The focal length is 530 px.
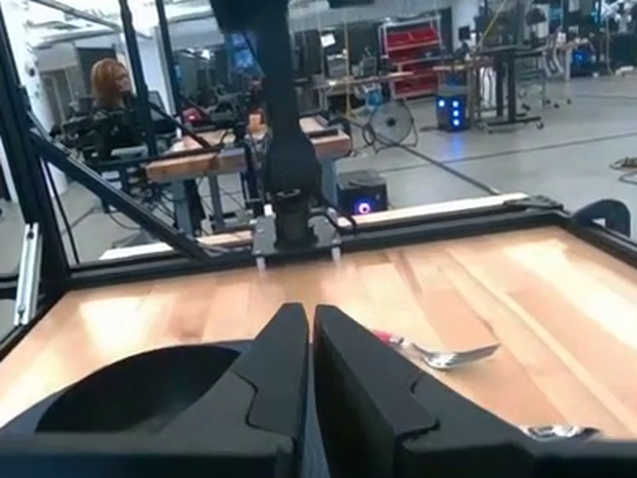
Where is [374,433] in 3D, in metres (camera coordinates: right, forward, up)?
(0.007, 0.071, -0.026)

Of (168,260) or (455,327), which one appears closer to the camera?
(455,327)

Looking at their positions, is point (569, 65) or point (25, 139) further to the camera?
point (569, 65)

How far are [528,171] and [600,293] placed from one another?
2.852 metres

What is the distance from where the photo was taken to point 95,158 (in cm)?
172.3

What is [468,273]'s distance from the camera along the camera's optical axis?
1.956 ft

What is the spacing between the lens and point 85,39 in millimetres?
3445

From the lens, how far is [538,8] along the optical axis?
4150mm

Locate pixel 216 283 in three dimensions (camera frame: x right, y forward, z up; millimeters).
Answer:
(-130, 656, -56)

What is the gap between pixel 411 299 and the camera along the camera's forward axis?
0.552m

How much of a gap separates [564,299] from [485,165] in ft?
10.091

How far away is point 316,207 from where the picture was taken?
0.724m

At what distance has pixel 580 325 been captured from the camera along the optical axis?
47.2cm

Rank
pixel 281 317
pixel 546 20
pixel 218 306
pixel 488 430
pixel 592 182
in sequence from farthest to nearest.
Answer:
pixel 546 20
pixel 592 182
pixel 218 306
pixel 281 317
pixel 488 430

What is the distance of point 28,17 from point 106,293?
11.235 ft

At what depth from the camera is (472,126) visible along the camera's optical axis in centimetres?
427.0

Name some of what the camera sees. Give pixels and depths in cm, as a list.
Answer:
- spoon (446, 351): 45.4 cm

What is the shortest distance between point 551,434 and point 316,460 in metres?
0.152
